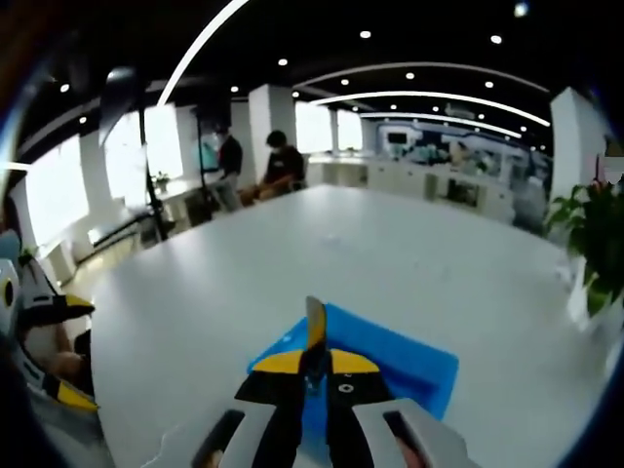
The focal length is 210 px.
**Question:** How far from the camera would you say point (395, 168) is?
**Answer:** Point (395, 168) sits 2.170 metres from the camera.

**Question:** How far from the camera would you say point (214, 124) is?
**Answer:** Point (214, 124) sits 1.301 metres from the camera.

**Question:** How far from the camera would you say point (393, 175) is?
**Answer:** Point (393, 175) sits 2.207 metres from the camera.

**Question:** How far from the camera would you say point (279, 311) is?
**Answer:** Point (279, 311) sits 0.297 metres from the camera.

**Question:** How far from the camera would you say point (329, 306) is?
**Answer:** Point (329, 306) sits 0.229 metres from the camera.

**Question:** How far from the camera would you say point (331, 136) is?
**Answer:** Point (331, 136) sits 4.919 metres from the camera.

